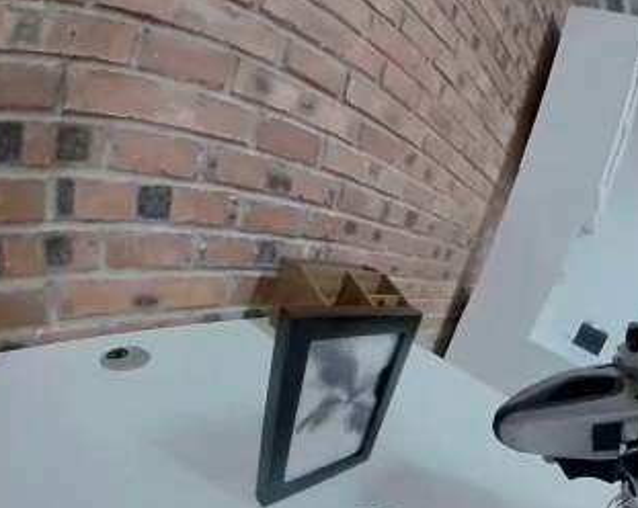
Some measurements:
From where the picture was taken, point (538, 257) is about 32.0 in away.
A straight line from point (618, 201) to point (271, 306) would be 83.5 in long.
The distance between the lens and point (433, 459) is 10.0 in.
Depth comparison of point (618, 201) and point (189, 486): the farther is point (618, 201).
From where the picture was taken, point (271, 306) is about 21.4 in away.
